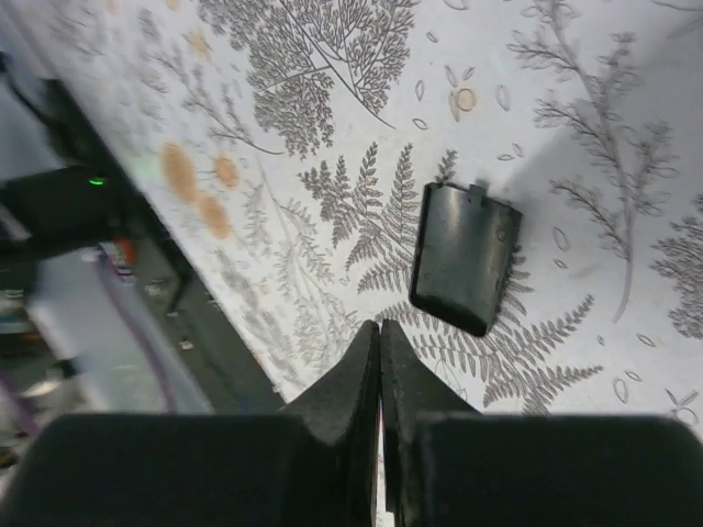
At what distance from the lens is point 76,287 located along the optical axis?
22.94 inches

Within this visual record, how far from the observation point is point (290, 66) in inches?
8.44

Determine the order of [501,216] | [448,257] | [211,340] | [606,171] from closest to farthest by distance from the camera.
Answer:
[606,171]
[501,216]
[448,257]
[211,340]

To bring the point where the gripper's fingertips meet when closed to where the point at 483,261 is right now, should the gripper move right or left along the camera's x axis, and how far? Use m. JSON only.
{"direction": "right", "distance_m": 0.040}

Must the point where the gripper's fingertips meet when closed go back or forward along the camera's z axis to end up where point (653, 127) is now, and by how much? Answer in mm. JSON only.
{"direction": "back", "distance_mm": 21}

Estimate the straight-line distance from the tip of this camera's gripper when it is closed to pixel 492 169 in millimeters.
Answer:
69

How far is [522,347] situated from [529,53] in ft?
0.355

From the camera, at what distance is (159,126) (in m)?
0.312

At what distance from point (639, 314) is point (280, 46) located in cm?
18.1

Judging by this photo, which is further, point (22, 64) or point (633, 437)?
point (22, 64)

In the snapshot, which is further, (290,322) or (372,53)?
(290,322)

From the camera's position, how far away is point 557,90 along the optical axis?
142mm

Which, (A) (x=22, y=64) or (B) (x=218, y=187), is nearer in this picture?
(B) (x=218, y=187)

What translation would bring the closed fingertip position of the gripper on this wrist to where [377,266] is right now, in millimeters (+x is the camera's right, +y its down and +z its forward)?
(3, -19, 76)

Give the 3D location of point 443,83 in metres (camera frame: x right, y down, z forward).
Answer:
(0.033, -0.064, 0.167)

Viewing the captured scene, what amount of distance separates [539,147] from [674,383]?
0.091 m

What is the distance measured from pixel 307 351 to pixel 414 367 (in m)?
0.200

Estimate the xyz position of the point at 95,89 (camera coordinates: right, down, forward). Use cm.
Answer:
(-18.4, -12.6, 35.5)

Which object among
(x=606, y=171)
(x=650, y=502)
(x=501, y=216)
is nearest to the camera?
(x=650, y=502)

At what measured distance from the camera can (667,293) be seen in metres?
0.141

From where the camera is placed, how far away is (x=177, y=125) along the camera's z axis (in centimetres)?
29.7

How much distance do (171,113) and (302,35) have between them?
129 millimetres

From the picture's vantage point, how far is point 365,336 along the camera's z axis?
0.125 meters

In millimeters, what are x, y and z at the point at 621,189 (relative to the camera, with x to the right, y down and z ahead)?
(82, -23, 139)

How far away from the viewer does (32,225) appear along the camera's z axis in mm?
338

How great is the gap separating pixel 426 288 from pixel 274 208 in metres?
0.103

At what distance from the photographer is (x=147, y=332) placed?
18.37 inches
